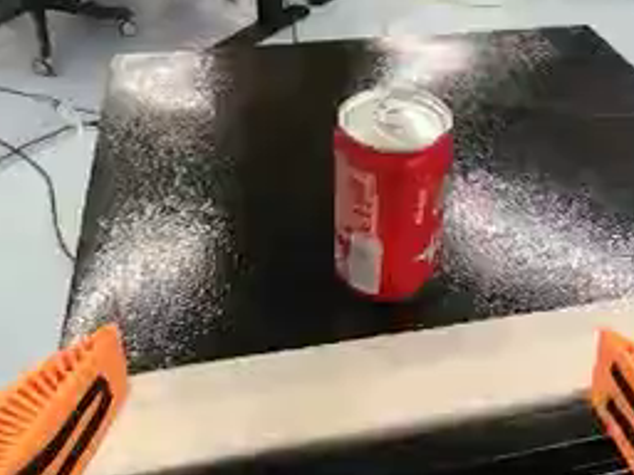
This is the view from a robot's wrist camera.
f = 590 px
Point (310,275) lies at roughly 13.6 inches from the camera.
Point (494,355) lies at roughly 11.9 inches from the camera.
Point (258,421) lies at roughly 11.0 inches from the camera.
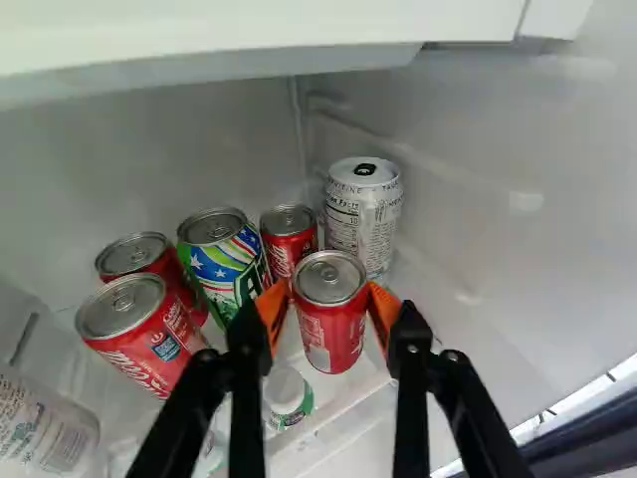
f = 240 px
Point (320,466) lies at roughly 12.3 inches from the camera.
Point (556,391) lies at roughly 5.8 inches from the camera.
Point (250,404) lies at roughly 3.8 inches from the camera.
